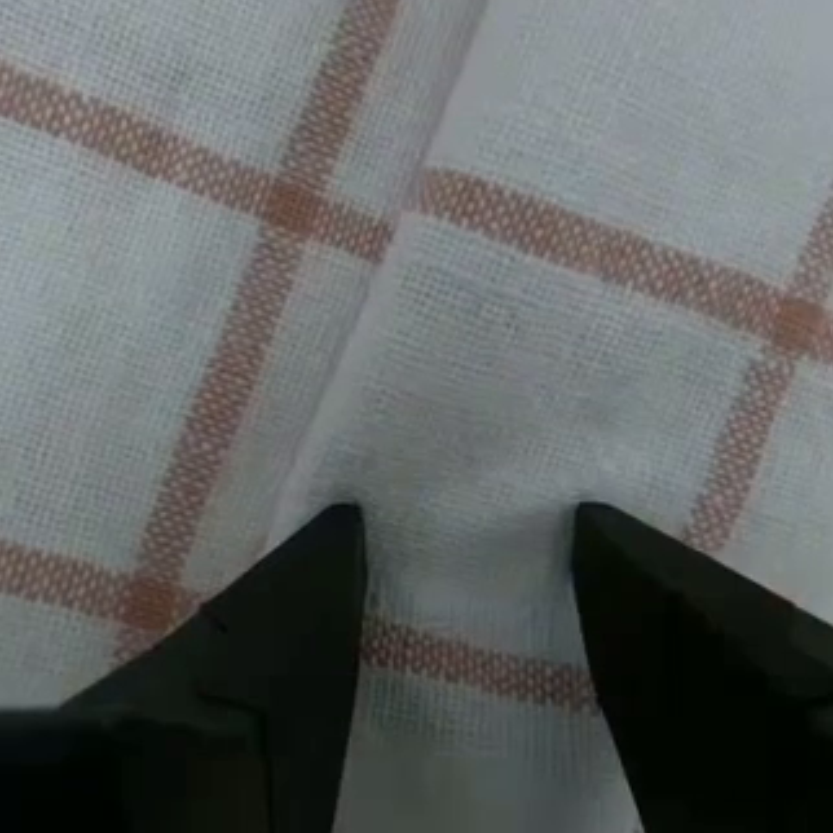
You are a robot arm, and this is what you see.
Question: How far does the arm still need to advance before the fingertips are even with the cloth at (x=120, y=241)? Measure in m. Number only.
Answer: 0.015

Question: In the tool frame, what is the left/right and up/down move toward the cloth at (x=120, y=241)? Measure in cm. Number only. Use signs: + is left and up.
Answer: [4.7, 3.8]

